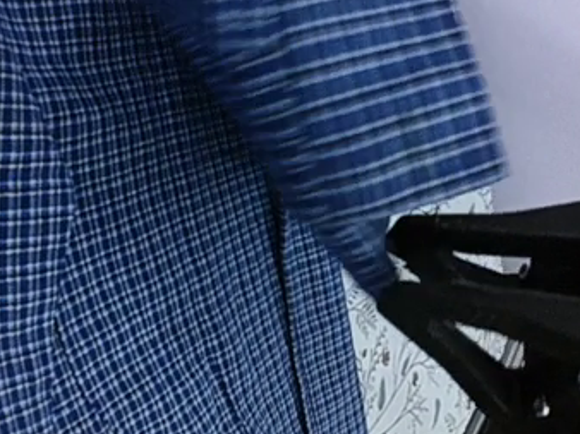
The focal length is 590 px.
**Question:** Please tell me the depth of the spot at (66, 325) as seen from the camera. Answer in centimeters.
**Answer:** 19.2

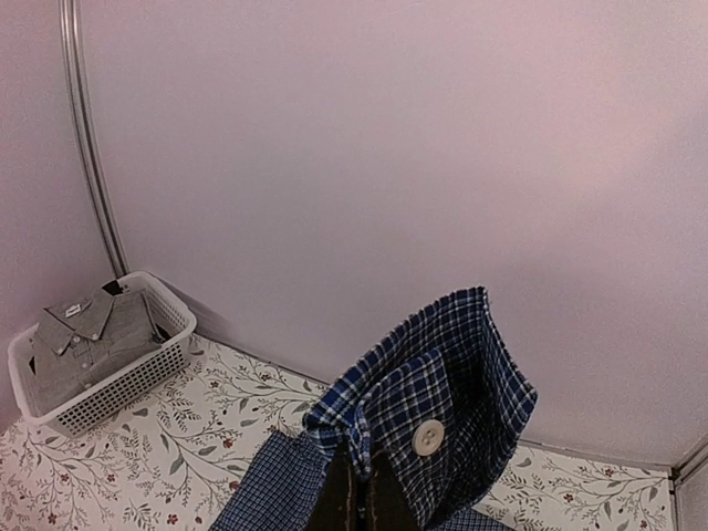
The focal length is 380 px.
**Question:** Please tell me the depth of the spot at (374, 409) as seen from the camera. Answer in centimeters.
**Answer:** 9.4

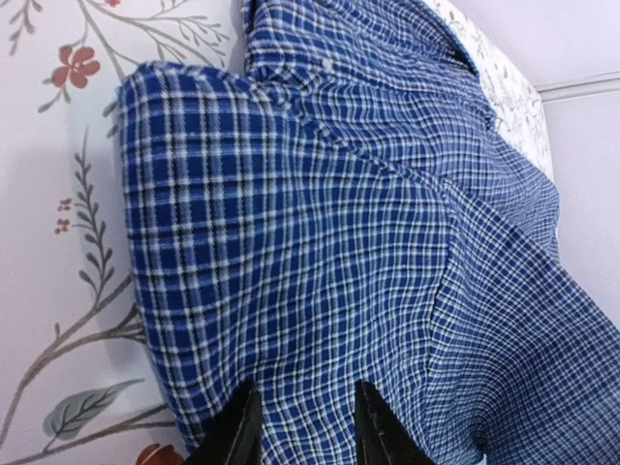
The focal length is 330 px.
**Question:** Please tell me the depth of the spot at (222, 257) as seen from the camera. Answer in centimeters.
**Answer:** 7.6

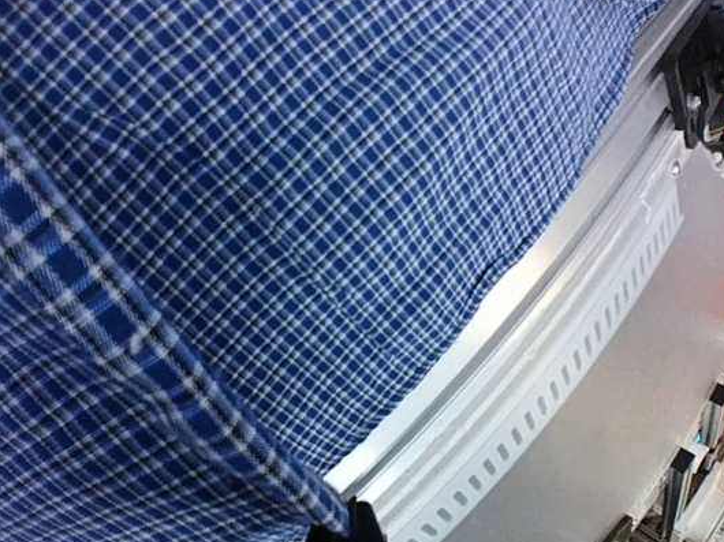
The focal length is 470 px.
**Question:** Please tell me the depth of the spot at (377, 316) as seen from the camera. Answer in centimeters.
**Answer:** 15.5

